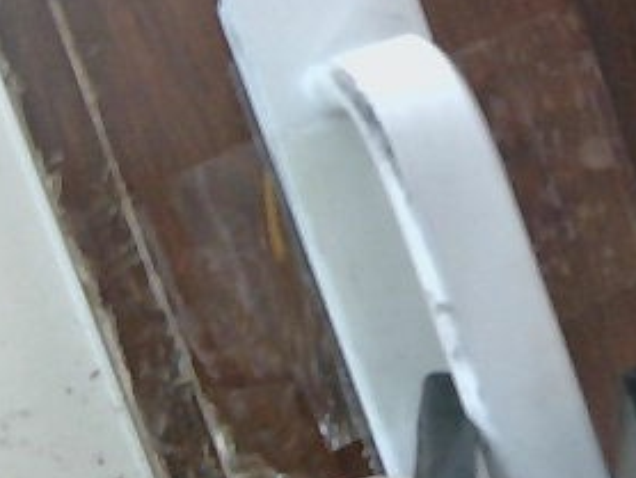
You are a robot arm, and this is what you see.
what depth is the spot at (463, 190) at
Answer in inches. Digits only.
5.5
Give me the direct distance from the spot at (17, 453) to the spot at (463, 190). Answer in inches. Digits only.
3.5
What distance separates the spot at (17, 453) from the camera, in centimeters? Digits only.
18.4
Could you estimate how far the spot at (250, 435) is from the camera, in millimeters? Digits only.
185
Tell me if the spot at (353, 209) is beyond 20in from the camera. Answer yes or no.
No
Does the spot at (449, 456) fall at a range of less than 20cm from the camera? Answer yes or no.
Yes
